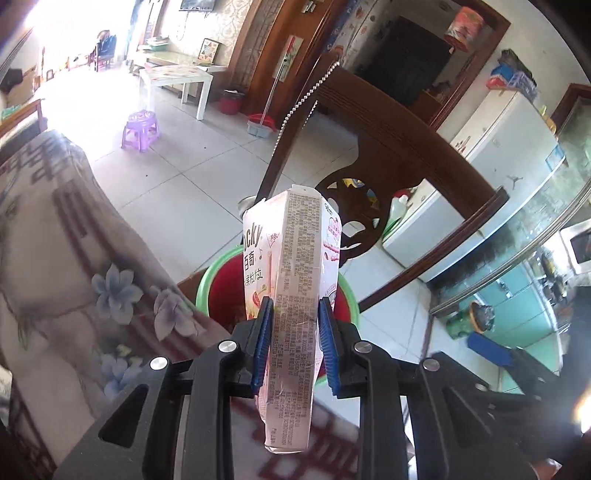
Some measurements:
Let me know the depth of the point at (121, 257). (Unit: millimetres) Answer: 187 millimetres.
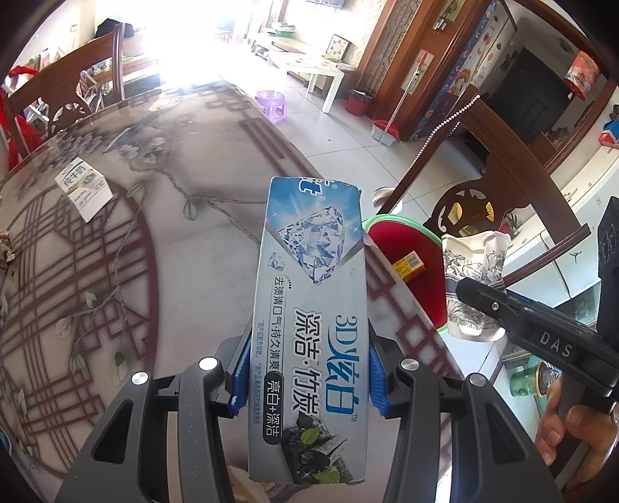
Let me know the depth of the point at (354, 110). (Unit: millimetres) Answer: 1952 millimetres.
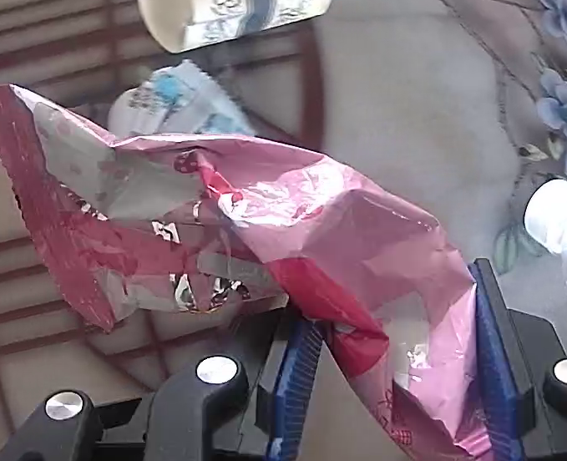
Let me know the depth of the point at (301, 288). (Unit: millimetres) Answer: 96 millimetres.
